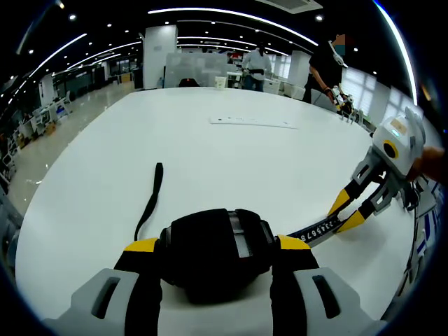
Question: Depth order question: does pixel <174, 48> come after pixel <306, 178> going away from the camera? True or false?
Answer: true

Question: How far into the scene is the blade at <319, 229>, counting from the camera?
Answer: 6.0 inches

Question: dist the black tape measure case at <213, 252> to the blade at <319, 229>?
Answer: 6.3 inches

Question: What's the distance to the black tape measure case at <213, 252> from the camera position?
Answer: 3.0 inches

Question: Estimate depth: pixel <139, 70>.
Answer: 142.1 inches

